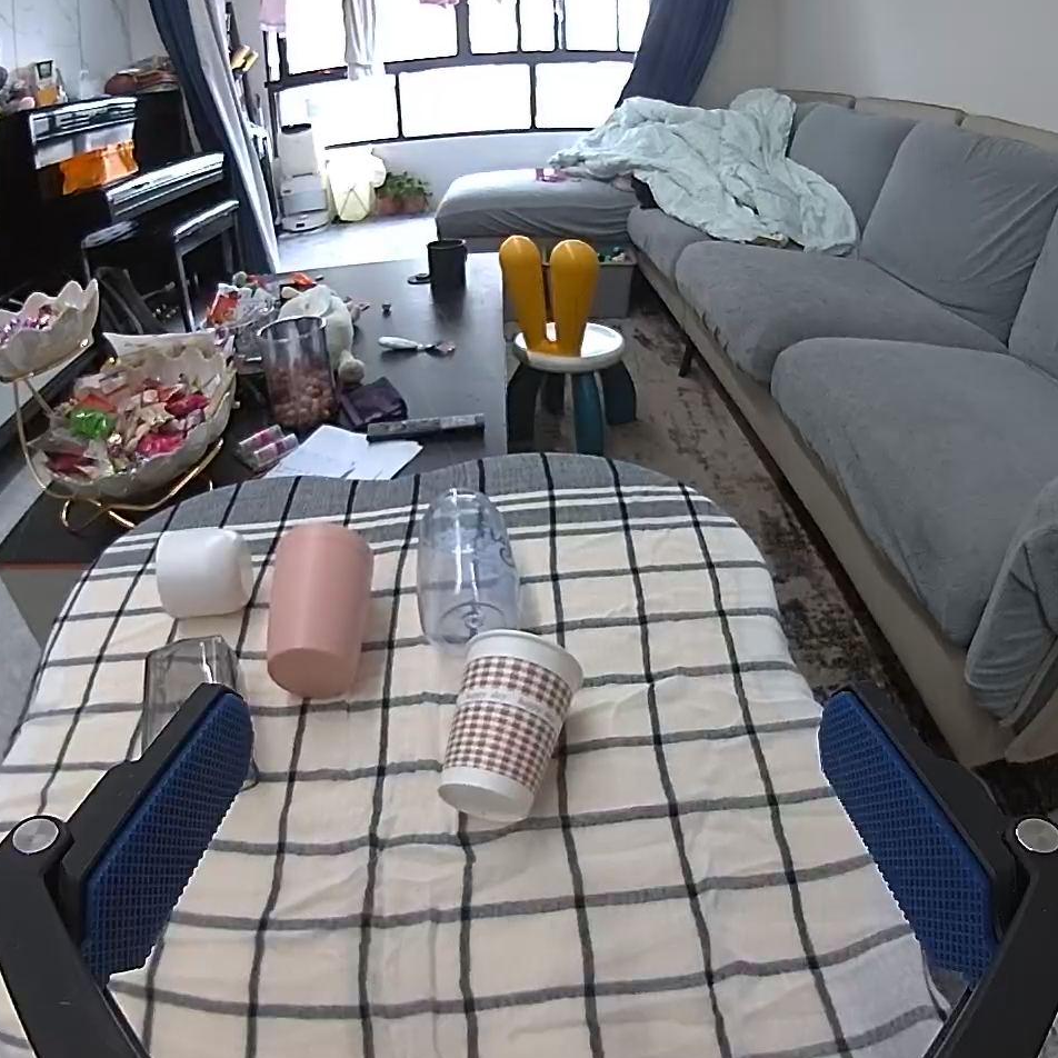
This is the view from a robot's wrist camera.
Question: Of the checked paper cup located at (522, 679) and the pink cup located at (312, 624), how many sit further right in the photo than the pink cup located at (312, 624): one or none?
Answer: one

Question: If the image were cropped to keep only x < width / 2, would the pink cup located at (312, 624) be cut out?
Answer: no

